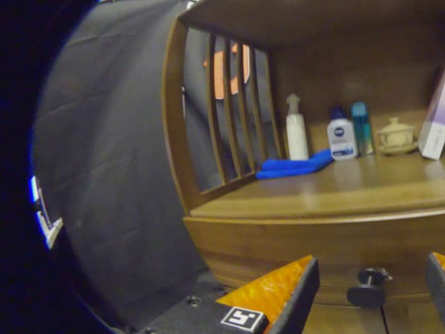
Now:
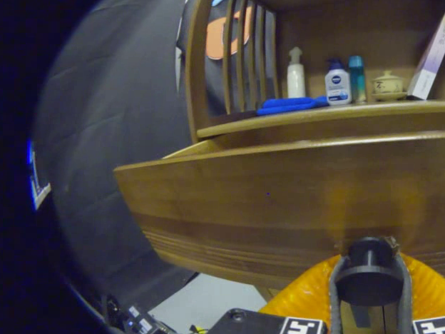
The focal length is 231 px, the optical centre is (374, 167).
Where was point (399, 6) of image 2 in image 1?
[402, 37]
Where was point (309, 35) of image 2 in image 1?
[307, 76]
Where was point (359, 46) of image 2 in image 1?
[363, 87]
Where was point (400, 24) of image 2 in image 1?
[405, 57]
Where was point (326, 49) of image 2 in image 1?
[326, 93]
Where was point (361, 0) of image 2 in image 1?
[358, 32]
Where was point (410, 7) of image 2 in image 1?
[414, 37]
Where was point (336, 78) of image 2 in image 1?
[339, 131]
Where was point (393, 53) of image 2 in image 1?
[400, 93]
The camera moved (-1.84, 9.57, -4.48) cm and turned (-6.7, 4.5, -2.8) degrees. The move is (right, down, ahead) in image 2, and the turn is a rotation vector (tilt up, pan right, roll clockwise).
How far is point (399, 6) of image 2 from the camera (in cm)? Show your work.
In image 1: (402, 37)
Lens distortion: too large to triangulate
Depth ≈ 50.5 cm
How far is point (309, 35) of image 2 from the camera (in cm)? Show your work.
In image 1: (307, 76)
Lens distortion: too large to triangulate
Depth ≈ 54.8 cm
